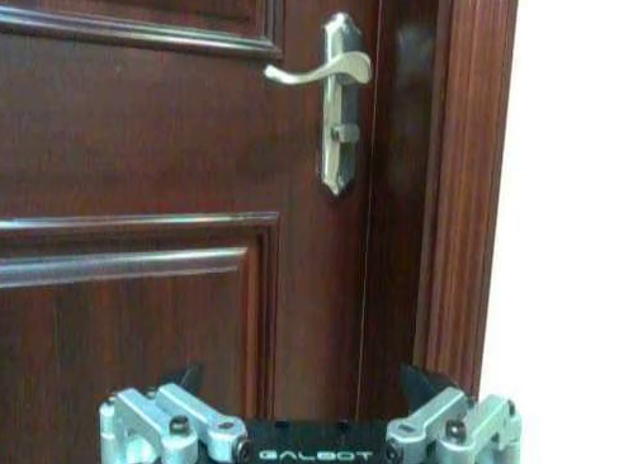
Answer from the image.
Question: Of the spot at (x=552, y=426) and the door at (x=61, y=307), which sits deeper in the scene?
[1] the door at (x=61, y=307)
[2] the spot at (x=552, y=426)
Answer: 2

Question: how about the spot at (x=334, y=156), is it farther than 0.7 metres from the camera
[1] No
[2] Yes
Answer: 1

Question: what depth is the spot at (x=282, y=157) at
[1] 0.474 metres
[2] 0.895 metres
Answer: 1

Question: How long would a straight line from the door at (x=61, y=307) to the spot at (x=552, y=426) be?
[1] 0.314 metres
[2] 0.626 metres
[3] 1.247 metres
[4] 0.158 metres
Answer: 2

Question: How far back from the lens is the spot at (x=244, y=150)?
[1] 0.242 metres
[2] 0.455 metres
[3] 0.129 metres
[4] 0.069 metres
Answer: 2

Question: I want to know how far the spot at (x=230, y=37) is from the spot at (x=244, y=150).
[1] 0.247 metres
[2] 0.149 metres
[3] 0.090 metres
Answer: 3

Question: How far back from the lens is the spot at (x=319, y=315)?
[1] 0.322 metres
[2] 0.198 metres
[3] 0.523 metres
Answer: 3

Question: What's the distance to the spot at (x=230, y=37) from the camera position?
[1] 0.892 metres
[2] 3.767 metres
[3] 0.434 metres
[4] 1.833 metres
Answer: 3

